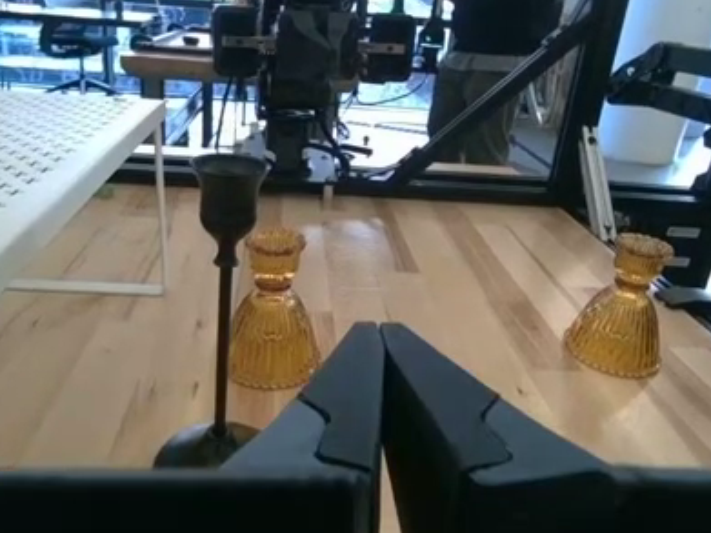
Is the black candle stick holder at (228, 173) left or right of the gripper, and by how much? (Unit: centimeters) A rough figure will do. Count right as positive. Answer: -5
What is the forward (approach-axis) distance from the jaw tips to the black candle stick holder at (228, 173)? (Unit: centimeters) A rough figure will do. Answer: 14
